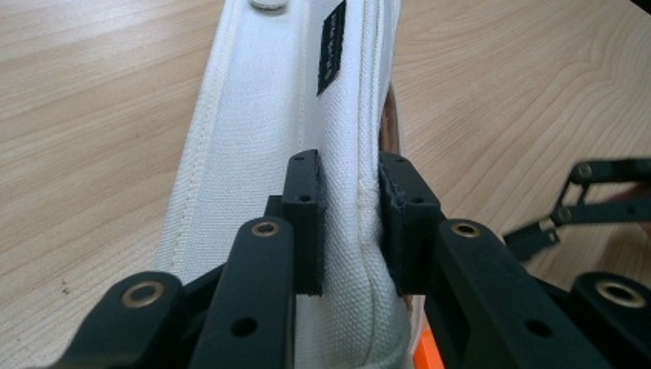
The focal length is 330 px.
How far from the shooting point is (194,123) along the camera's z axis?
18.1cm

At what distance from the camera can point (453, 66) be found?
0.871 feet

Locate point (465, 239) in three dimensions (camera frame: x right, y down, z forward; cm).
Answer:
(3.0, 1.2, 7.1)

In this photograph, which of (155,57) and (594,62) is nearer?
(155,57)

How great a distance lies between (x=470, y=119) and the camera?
0.242m

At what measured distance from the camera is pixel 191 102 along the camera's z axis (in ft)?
0.626

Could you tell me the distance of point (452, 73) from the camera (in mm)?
262

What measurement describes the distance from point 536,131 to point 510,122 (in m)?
0.022

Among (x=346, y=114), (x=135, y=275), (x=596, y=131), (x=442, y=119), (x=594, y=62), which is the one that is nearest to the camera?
(x=135, y=275)

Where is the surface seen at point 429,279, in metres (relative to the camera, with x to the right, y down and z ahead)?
(0.026, 0.023, 0.082)

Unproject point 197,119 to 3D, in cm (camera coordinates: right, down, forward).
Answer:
(-7.0, -3.6, 18.2)

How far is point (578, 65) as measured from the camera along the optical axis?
0.313 metres

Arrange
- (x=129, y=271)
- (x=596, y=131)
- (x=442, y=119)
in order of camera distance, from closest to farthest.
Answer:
1. (x=129, y=271)
2. (x=442, y=119)
3. (x=596, y=131)

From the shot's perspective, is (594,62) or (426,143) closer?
(426,143)

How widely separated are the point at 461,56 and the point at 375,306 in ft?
0.840

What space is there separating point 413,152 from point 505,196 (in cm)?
6.7

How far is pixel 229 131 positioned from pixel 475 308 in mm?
156

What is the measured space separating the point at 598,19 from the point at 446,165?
12.50 inches

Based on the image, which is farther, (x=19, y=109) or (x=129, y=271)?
(x=19, y=109)

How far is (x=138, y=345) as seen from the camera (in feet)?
0.159

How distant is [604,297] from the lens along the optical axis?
57 mm

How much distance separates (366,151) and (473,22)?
275 millimetres

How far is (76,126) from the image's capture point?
0.552 ft
